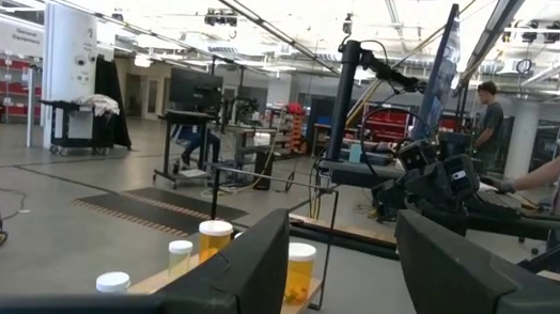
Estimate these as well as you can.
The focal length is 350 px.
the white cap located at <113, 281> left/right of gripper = left
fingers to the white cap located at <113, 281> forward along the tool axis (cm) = 20.1
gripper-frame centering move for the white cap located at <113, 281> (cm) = left 22.2, down 18.5
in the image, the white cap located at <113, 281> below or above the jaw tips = below
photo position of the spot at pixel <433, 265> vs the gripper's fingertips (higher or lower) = lower
